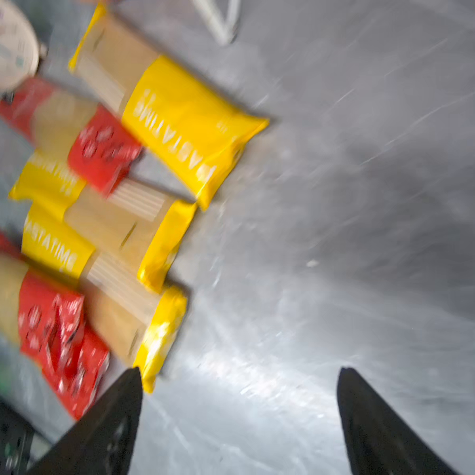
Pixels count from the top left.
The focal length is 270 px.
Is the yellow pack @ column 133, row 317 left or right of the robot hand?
Left
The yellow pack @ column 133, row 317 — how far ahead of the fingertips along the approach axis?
0.131 m
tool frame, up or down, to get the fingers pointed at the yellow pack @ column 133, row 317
Down
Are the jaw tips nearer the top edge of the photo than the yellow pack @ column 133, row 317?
No
